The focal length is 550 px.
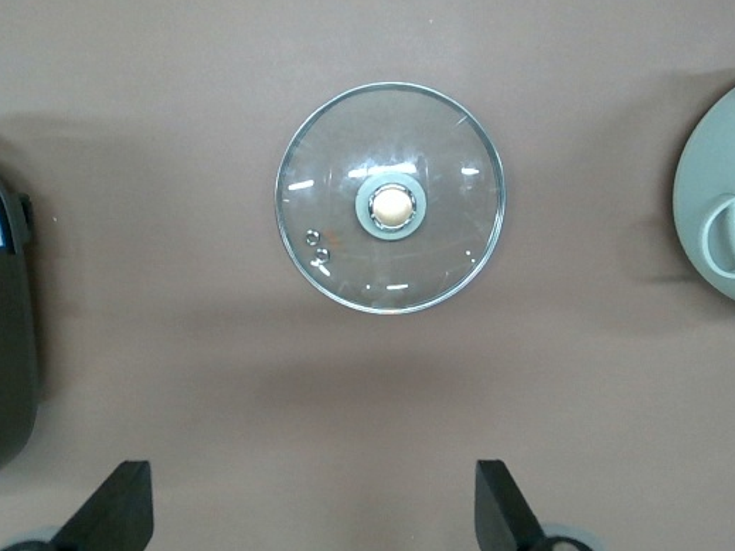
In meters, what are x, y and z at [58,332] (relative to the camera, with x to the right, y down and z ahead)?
(-0.338, 0.062, 0.587)

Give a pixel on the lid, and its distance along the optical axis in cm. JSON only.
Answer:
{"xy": [391, 197], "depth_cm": 52.6}

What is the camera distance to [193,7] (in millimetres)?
529

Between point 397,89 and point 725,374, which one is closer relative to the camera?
point 397,89

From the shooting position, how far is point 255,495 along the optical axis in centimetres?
63.1

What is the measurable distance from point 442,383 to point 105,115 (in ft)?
1.491

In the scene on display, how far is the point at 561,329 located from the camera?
1.983 ft

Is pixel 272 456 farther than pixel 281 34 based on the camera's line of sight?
Yes

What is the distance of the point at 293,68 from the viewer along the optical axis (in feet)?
1.784

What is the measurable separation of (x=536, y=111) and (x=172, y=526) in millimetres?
614

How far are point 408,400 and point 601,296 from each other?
23.7 cm

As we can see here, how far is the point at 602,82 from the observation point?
557mm

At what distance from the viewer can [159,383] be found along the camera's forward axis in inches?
23.69

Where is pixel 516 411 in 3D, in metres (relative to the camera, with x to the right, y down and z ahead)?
(0.166, 0.152, 0.621)

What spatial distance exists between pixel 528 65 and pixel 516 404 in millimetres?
361

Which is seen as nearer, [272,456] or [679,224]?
[679,224]

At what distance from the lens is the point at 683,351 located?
61.4 cm

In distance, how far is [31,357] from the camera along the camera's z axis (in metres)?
0.539
